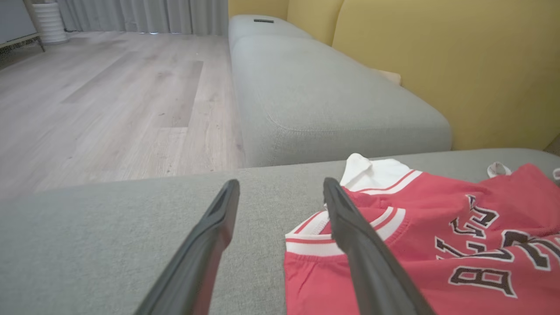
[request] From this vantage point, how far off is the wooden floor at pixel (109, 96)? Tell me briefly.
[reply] About 1234 millimeters.
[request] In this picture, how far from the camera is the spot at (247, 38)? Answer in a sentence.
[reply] It's about 1144 millimeters away.
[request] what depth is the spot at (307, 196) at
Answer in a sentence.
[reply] It's about 262 millimeters away.
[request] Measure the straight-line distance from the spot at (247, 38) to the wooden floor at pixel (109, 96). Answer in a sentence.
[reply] I'd say 888 millimeters.
